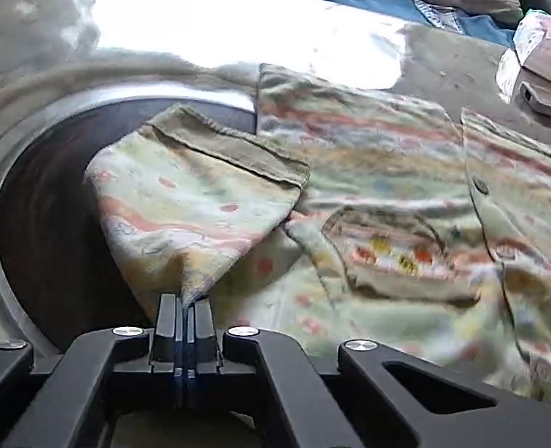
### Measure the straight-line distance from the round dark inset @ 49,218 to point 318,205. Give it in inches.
5.5 inches

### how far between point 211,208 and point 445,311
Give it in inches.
Looks like 5.1 inches.

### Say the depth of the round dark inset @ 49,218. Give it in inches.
About 10.0 inches from the camera.

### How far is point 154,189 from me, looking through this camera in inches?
That's 10.1 inches.

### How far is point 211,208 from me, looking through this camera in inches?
It's 10.0 inches away.

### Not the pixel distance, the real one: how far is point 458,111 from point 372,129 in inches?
~5.3 inches

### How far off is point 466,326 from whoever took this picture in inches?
It's 10.3 inches away.

